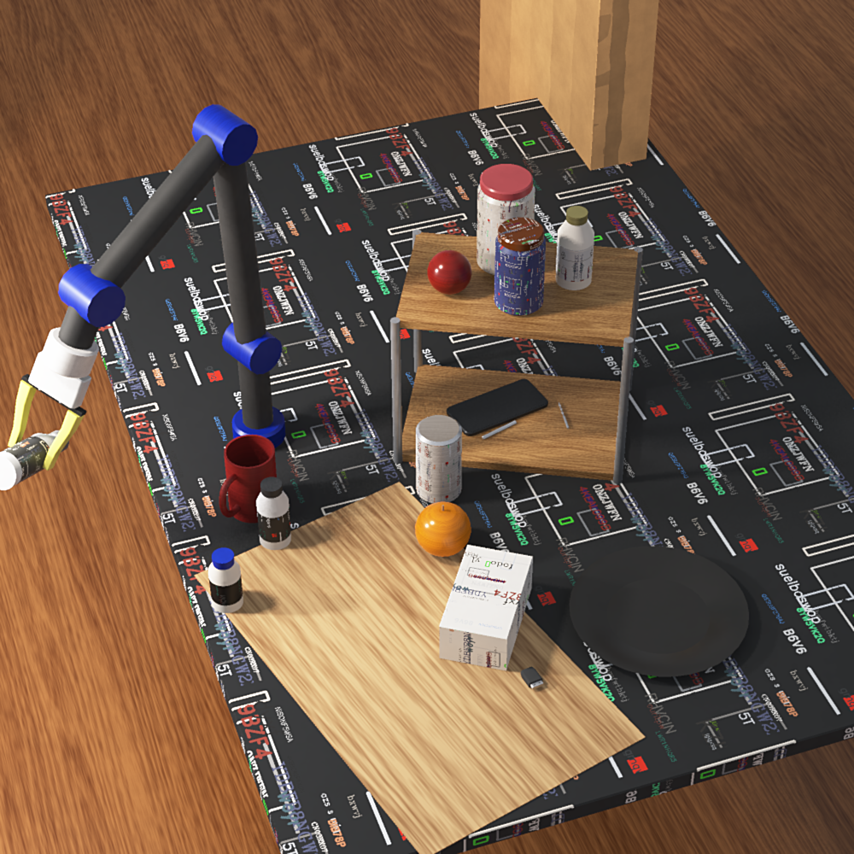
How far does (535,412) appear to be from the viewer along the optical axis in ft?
10.016

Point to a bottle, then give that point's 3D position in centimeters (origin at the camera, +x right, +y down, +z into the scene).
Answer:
[575, 250], at (20.8, -24.8, 281.7)

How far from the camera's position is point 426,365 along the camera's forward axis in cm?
313.8

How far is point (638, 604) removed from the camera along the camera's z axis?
2.764 metres

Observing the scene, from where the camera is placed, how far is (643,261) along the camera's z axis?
3.358m

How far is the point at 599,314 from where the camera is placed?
2.821m

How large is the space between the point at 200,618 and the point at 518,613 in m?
0.438

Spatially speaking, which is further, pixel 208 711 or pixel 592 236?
pixel 208 711

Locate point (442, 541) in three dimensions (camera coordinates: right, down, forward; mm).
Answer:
(22, 160, 2793)

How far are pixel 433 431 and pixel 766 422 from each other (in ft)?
1.786

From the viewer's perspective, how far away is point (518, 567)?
2.733 metres

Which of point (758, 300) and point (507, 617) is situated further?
point (758, 300)

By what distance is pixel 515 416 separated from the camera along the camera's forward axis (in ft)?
9.956

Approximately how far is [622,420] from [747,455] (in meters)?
0.242

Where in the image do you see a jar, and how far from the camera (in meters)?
[519,266], 2.755 meters

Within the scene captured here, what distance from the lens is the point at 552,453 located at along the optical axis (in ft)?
9.787

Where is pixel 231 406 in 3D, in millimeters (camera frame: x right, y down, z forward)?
(-301, -32, 3087)

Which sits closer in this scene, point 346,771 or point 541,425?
point 346,771

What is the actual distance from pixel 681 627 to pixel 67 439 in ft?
2.851
